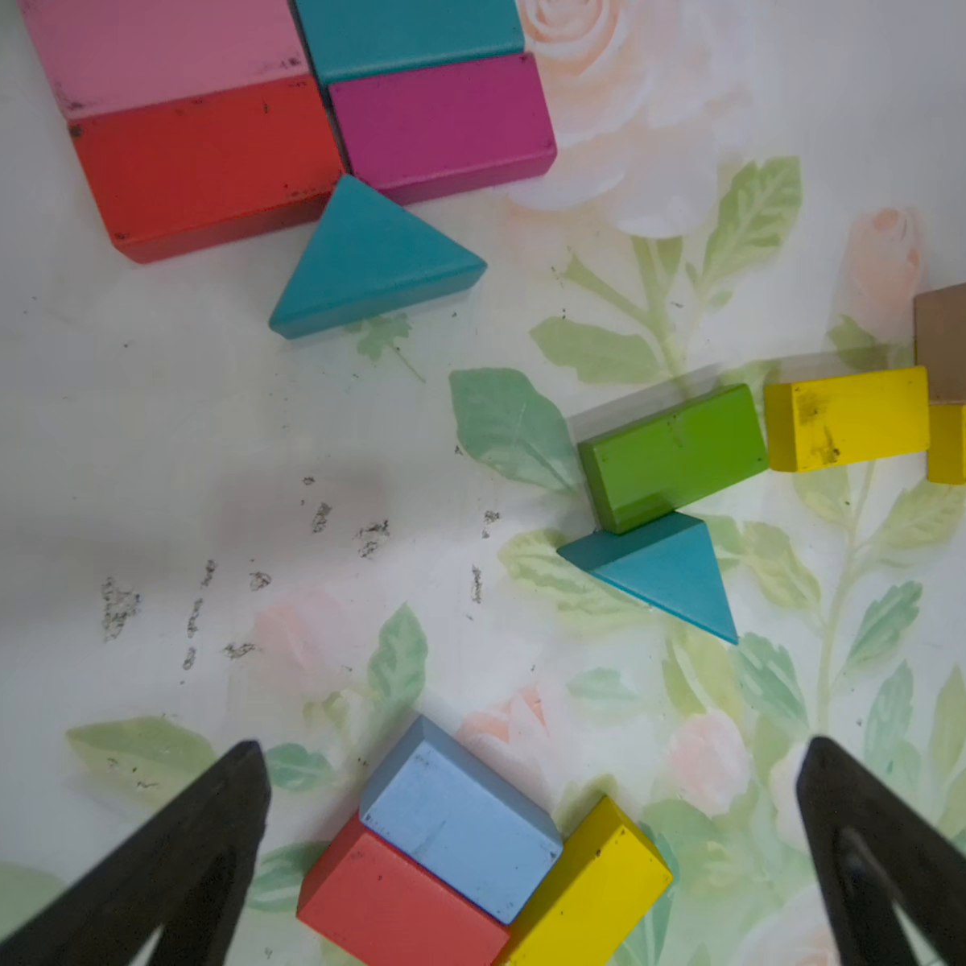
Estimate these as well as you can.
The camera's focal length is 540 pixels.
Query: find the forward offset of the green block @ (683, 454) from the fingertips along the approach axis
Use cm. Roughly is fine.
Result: 10 cm
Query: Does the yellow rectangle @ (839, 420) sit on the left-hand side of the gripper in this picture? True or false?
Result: False
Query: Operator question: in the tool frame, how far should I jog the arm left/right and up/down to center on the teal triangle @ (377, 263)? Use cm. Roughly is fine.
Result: Left: 4 cm, up: 7 cm
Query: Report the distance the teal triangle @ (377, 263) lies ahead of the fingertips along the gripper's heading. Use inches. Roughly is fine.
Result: 3 in
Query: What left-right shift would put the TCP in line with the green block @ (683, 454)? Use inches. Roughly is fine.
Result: Right: 2 in
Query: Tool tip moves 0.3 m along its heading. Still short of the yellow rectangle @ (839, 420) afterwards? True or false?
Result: False
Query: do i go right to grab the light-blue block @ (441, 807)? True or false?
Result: False
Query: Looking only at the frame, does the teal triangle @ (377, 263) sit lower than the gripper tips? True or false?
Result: False
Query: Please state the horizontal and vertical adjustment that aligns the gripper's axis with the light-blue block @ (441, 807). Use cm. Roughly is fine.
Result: Left: 3 cm, down: 7 cm
